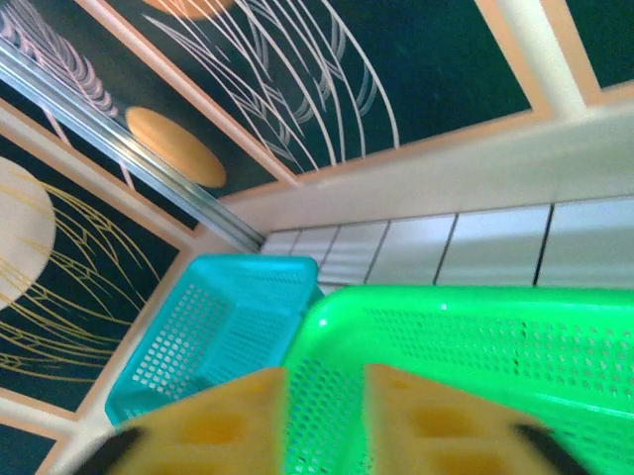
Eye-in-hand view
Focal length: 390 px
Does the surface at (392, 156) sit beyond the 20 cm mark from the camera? yes
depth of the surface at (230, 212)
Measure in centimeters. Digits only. 75.4
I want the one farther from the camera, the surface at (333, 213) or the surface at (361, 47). surface at (333, 213)
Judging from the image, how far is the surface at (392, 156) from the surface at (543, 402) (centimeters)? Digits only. 25.6
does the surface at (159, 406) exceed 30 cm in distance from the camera yes
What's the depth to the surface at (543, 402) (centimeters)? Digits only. 27.1
